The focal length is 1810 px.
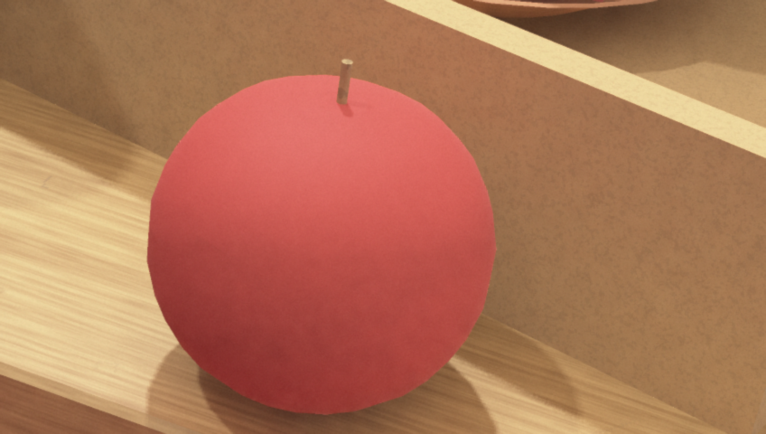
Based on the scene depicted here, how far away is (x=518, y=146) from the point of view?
45.4cm

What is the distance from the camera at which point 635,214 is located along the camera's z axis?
442 mm

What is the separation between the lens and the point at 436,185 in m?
0.40

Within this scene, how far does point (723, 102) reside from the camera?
602mm

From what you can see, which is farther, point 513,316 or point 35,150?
point 35,150

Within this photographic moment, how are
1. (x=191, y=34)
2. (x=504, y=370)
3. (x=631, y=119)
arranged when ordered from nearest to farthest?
(x=631, y=119)
(x=504, y=370)
(x=191, y=34)

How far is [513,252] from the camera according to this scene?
18.39 inches

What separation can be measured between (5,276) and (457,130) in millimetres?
122

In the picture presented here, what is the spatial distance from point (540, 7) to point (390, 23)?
14.1 cm

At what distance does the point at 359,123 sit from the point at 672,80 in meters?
0.23

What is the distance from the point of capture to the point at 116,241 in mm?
486

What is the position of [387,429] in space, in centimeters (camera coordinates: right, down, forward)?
(0.1, 5.1, 43.3)

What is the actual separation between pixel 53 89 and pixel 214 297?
169 millimetres

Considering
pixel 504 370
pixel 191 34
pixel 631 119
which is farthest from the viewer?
pixel 191 34

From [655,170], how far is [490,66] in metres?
0.05

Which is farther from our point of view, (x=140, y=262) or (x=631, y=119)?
(x=140, y=262)

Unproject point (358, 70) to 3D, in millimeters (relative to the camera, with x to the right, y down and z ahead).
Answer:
(-7, -38, 474)

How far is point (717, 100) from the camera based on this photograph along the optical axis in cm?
60.3

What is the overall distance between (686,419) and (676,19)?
0.24 m

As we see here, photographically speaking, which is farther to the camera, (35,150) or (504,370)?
(35,150)

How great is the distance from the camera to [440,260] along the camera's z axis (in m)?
0.40

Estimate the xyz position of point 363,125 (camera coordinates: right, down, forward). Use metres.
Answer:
(-0.004, -0.020, 0.403)

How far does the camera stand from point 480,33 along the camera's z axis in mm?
452
